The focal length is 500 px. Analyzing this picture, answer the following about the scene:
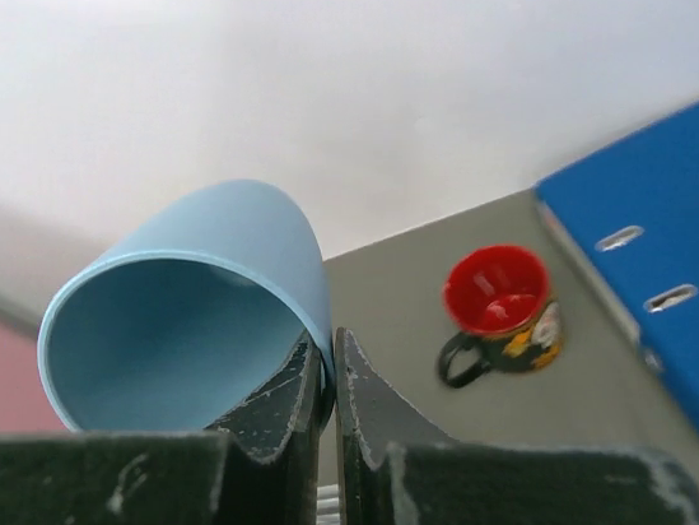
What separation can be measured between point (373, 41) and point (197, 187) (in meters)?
0.303

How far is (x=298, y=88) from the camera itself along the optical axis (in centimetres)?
55.7

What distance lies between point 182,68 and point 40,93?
0.168m

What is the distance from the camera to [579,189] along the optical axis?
0.552 meters

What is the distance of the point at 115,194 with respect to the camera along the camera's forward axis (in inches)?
26.42

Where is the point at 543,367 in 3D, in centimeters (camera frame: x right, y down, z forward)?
(21.0, 11.4, 54.1)

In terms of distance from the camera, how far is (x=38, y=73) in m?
0.530

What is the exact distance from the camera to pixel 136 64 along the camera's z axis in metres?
0.526

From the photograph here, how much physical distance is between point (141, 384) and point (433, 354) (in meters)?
0.490

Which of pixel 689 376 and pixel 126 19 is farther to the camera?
pixel 126 19

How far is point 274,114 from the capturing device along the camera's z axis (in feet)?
1.911

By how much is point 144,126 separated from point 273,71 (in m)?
0.173

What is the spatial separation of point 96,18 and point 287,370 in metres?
0.520

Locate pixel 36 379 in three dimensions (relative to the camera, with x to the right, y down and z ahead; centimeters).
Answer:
(-52.8, 19.7, 82.3)

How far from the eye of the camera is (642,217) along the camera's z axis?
50.3cm

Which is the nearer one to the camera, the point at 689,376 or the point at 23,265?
the point at 689,376

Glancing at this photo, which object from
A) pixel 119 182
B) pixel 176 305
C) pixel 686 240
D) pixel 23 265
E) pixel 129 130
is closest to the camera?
pixel 176 305

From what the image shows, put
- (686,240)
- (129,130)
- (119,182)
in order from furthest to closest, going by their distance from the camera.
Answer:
(119,182) > (129,130) > (686,240)

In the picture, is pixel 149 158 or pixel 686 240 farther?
pixel 149 158

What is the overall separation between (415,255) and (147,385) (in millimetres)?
574

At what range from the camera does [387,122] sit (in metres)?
0.598

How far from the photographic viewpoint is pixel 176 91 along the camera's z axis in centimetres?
55.3

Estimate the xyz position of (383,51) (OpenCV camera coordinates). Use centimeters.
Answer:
(3.6, -22.1, 52.7)
